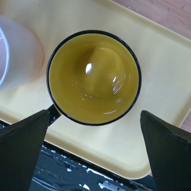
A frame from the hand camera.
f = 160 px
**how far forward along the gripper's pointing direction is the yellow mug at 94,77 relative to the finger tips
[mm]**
The yellow mug at 94,77 is 80 mm ahead.

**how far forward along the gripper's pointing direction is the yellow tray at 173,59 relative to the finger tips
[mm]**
The yellow tray at 173,59 is 93 mm ahead.

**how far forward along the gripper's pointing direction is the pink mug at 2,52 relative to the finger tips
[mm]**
The pink mug at 2,52 is 103 mm ahead.

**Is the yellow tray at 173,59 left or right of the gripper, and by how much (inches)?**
Probably 4 in right.

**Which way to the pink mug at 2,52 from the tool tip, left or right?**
For the pink mug at 2,52, it's left.

